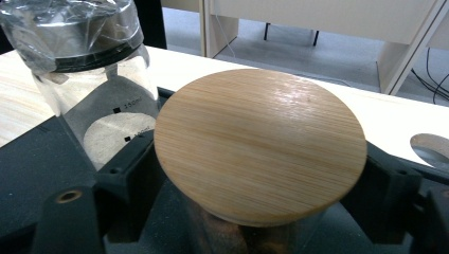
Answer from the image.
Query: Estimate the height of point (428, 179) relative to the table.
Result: 1.7 cm.
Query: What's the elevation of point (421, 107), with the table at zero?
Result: 0.0 cm.
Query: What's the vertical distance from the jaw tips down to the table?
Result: 7.0 cm.
